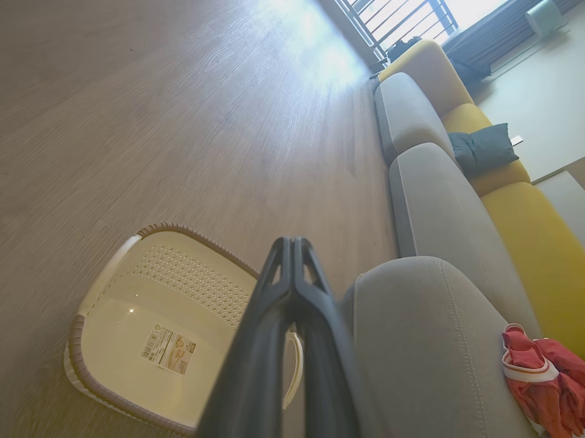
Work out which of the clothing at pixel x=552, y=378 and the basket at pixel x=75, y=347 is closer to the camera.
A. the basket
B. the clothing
A
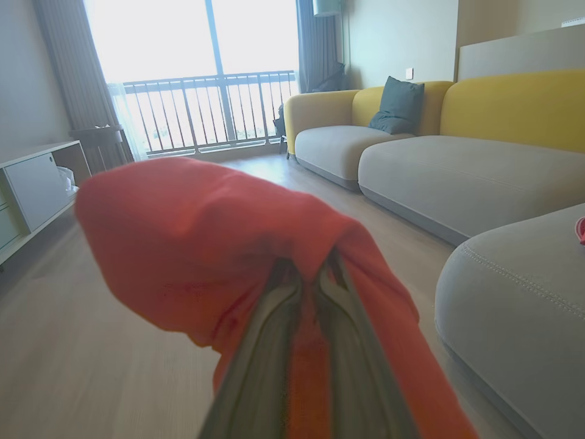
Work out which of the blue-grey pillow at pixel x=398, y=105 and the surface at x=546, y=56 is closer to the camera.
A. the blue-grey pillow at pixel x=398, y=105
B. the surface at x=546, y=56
B
